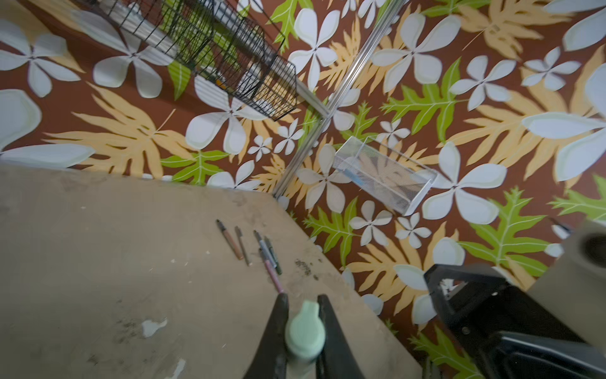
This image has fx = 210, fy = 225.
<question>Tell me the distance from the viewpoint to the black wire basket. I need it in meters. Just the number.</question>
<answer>0.478</answer>
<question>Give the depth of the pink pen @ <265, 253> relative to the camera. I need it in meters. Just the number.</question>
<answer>0.538</answer>
